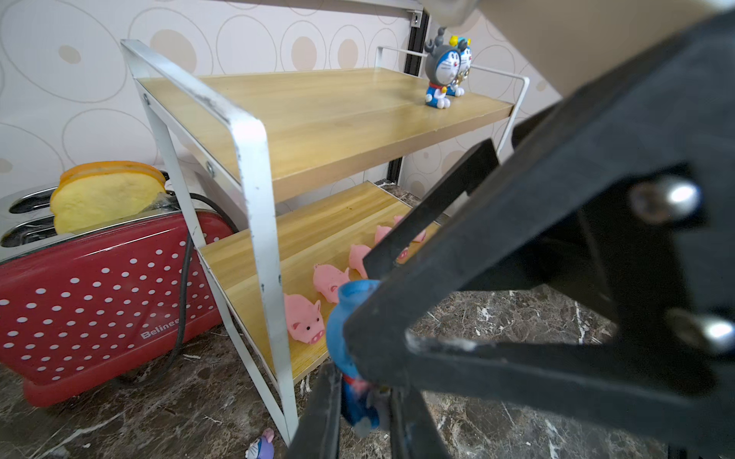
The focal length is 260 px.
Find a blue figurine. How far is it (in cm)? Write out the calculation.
Location: (442, 59)
Opposite edges: (425, 63), (457, 72)
Size in the image = sqrt((457 - 425)**2 + (72 - 63)**2) = 33 px
Physical size ~ 2.8 cm
Distance from the camera = focal length * physical size / size in the image = 260 * 2.8 / 33 = 22.1 cm
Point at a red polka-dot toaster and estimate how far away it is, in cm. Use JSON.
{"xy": [90, 305], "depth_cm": 27.9}
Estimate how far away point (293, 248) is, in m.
0.329
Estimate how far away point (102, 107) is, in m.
0.360
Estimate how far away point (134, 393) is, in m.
0.333
